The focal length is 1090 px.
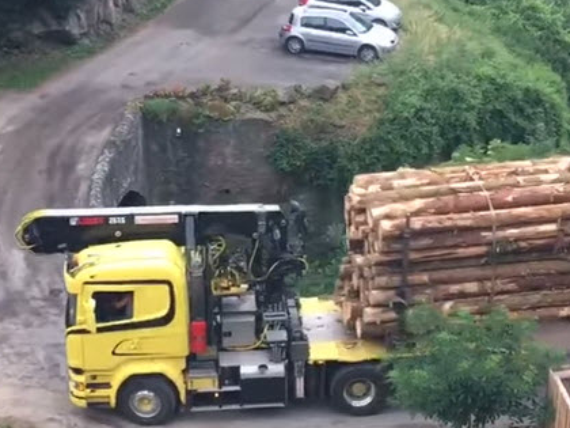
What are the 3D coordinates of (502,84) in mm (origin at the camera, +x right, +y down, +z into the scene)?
(6122, -3624, 30454)

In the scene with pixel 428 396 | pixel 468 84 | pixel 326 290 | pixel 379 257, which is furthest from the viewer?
pixel 468 84

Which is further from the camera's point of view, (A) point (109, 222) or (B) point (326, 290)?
(B) point (326, 290)

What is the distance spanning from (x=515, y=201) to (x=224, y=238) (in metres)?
4.74

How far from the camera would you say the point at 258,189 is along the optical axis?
28.7 meters

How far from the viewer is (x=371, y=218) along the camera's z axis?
57.3 ft

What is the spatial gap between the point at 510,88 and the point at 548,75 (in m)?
3.78

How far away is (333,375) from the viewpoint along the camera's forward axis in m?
17.7

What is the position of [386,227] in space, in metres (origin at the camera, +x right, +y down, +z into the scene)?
(1.58, 0.21, 17.03)

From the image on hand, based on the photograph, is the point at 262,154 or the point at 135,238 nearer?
the point at 135,238

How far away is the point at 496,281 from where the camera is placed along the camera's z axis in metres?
17.7

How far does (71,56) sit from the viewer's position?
32.1 metres

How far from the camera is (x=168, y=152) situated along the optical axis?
28.4 metres

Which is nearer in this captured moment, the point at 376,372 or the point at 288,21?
the point at 376,372

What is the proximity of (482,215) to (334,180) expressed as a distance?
1109cm

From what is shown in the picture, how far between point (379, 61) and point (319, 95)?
3050 mm

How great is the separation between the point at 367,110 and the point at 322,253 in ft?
13.5

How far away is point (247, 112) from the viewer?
2830 centimetres

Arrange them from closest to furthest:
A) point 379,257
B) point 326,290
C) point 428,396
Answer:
point 428,396 < point 379,257 < point 326,290

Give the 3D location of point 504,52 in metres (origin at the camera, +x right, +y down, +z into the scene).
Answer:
(6.90, -5.09, 34.09)

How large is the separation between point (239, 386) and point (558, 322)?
18.1 feet

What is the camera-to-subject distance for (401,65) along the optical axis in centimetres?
3045

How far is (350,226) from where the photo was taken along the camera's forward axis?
18413mm
